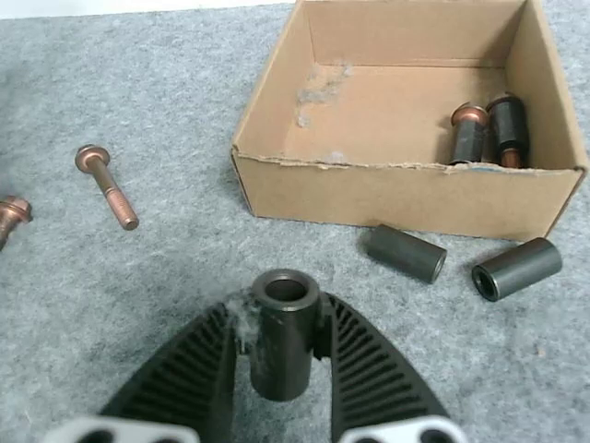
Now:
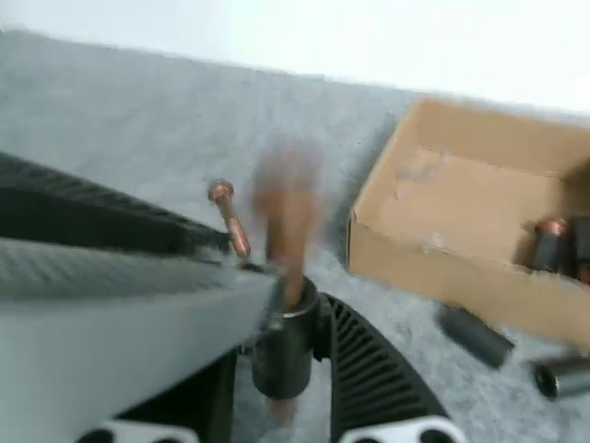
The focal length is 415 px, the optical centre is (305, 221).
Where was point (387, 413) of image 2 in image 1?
on the gripper
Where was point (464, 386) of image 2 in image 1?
[397, 311]
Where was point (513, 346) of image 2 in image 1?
[444, 252]
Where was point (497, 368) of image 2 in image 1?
[431, 282]
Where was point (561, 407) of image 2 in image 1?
[504, 305]
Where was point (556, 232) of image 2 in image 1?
[473, 120]
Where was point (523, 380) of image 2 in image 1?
[460, 287]
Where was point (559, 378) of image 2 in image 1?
[495, 276]
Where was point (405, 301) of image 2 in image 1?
[322, 234]
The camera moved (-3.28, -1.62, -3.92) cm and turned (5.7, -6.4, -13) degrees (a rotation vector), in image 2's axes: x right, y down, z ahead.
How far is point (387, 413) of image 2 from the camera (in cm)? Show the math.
Same point in image 1: it moves with the camera, so can't triangulate
Depth by eye: about 8.0 cm
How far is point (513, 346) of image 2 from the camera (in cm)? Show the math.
Same point in image 1: (444, 252)
Lens distortion: small
Without the rotation = (444, 252) rotated by (-5.7, 6.4, 13) degrees = (484, 334)
Disparity in x = 484 - 513 = -29 px
Pixels from centre = 484 - 305 = 179 px
Depth = (focal length * move right - pixels from centre * move ahead) / disparity = (415 * (-3.28) - 179 * (-3.92)) / (-29) = (-1361.2 - (-701.68)) / (-29) = -659.52 / (-29) = 22.7 cm
